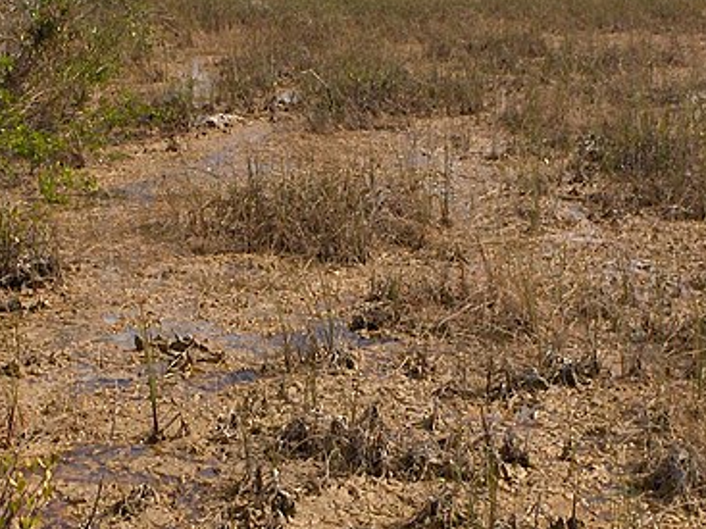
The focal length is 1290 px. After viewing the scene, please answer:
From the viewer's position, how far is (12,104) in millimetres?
7167

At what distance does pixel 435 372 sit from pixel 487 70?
6.46 m

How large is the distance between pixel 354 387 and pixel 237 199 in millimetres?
2238

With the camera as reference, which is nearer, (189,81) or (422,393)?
(422,393)

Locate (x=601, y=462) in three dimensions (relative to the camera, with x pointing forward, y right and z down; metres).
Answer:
(4.25, 0.81, 0.65)

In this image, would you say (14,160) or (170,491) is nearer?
(170,491)

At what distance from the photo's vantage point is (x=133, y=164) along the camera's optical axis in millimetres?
8390

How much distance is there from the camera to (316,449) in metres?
4.22

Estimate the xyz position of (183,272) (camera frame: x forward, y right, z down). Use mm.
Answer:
(6179, -815, 37)

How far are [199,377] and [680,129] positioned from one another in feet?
14.7

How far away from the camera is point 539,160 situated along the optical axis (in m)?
8.08

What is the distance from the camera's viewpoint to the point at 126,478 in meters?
4.07

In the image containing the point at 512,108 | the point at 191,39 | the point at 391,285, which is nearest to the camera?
the point at 391,285

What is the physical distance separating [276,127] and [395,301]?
393 cm

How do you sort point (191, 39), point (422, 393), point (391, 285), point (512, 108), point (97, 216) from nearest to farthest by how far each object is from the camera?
1. point (422, 393)
2. point (391, 285)
3. point (97, 216)
4. point (512, 108)
5. point (191, 39)

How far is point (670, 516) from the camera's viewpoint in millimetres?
3896

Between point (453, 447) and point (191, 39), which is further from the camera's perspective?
point (191, 39)

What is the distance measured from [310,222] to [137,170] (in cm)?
210

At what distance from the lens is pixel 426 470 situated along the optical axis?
13.5 feet

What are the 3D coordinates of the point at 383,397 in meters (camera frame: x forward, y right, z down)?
(4.72, 0.11, 0.49)

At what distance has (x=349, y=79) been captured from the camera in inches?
391

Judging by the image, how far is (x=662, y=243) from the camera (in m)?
6.65

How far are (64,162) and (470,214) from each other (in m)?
2.70
